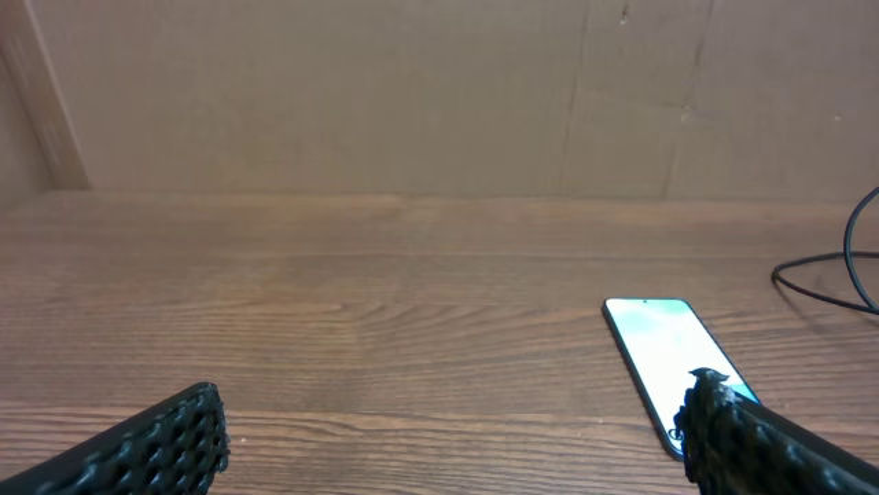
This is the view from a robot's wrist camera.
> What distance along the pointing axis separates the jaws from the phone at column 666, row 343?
Close to 21.3 cm.
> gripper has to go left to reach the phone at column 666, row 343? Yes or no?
no
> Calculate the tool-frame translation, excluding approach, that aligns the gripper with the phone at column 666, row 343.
The gripper should go 17.9 cm to the right and 15.0 cm down.
